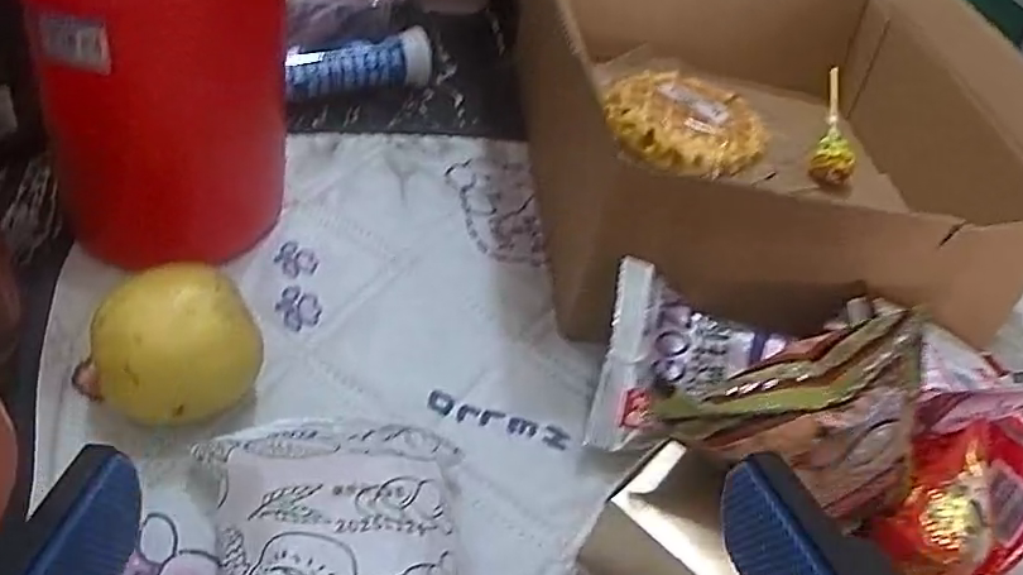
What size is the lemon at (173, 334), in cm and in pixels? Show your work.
Actual size ≈ 5.0 cm
Opposite edges: (159, 268), (191, 420)
Apparent size = √((191 − 159)² + (420 − 268)²) = 155 px
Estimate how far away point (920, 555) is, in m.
0.177
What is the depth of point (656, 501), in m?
0.202
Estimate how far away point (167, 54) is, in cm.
23.8
